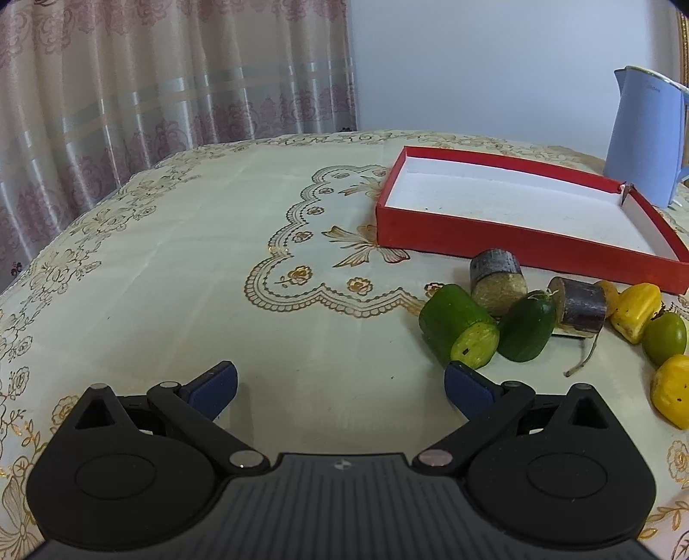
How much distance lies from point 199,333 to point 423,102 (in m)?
1.216

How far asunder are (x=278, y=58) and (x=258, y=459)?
3.752 ft

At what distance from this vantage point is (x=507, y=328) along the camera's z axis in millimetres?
158

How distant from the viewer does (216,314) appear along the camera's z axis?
20.6cm

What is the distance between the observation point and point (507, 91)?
0.868 metres

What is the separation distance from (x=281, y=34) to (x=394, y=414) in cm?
115.8

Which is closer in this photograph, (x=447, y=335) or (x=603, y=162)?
(x=447, y=335)

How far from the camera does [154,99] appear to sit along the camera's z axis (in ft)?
2.086

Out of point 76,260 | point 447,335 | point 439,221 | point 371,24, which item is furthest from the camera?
point 371,24

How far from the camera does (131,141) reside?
2.106 feet

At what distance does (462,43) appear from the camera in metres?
0.837

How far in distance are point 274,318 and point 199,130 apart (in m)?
0.818

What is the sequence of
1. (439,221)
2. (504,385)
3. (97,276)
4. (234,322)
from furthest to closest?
(97,276), (439,221), (234,322), (504,385)

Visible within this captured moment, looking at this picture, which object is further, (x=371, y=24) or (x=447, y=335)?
(x=371, y=24)

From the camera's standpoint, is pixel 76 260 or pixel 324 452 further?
pixel 76 260

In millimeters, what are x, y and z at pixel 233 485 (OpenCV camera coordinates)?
(-21, 38, 51)

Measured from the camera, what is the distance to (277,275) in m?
0.236

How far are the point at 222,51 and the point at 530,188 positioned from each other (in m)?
0.888

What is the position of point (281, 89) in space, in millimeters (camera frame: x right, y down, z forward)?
(-205, -666, 933)

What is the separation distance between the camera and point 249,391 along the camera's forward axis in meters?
0.157

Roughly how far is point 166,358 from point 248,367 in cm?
5.7

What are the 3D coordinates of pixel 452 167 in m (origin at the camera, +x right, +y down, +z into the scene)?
(0.135, -0.146, 0.361)

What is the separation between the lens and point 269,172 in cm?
42.3
